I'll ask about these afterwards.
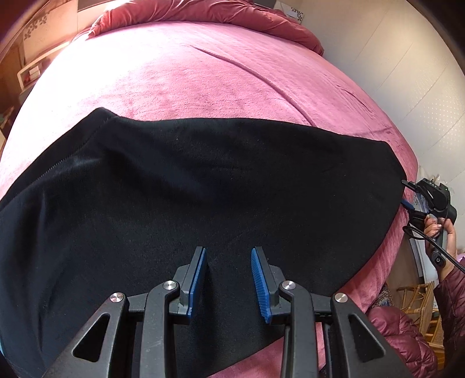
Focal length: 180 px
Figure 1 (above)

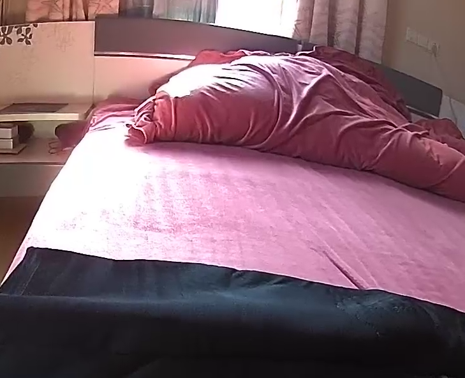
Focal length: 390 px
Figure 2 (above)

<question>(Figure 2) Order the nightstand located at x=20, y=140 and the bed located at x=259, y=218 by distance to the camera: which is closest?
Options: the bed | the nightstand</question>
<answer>the bed</answer>
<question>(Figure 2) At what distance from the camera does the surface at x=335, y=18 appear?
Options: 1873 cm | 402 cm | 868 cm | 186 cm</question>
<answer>186 cm</answer>
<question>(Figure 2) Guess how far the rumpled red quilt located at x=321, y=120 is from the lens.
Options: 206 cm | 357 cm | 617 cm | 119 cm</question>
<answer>119 cm</answer>
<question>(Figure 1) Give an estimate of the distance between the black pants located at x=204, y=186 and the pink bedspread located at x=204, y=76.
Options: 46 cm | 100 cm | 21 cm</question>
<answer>21 cm</answer>
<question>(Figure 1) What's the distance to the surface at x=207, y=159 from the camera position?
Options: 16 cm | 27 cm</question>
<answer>16 cm</answer>
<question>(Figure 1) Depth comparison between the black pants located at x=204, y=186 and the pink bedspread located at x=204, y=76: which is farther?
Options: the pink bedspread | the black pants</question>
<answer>the pink bedspread</answer>
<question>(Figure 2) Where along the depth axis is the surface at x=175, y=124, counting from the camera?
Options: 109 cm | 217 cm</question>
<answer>109 cm</answer>
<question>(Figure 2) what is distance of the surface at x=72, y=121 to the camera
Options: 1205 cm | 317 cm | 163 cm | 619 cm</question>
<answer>163 cm</answer>
